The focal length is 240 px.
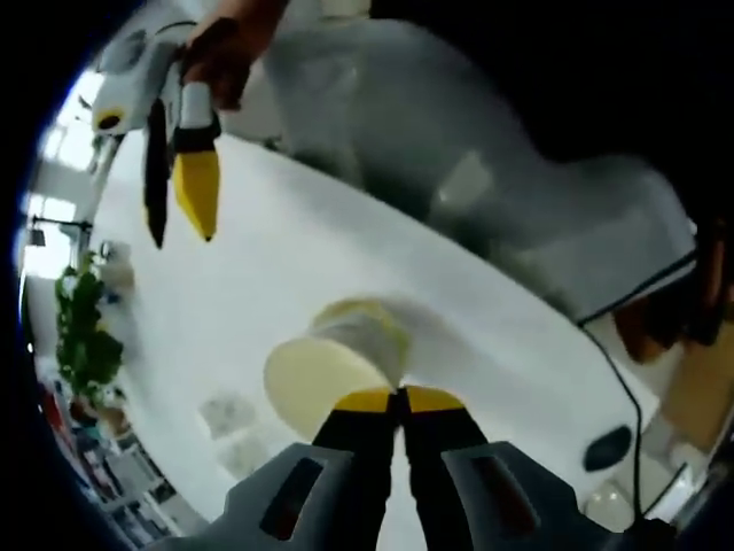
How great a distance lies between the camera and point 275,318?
27.1 centimetres

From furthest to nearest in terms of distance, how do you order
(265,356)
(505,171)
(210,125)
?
(265,356) > (505,171) > (210,125)

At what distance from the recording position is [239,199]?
0.287m

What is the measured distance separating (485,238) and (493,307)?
7.3cm

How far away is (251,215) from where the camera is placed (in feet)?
0.924

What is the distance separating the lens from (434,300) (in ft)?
0.795

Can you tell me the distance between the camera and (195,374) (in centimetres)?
30.0

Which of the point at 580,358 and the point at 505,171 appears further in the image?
the point at 580,358

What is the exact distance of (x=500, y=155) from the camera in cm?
16.6

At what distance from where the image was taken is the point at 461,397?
0.768ft

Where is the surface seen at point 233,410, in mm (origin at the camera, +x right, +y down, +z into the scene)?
(-217, 174, 247)

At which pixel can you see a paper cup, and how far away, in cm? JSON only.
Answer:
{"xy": [332, 362], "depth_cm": 10.2}

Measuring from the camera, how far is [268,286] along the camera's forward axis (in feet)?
0.896

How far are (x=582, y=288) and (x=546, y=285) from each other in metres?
0.044

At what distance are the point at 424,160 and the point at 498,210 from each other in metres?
0.085

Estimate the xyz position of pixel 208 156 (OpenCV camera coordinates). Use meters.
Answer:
(-0.100, -0.068, 0.091)

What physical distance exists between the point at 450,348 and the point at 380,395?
0.158m

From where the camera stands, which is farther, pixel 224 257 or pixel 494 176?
pixel 224 257
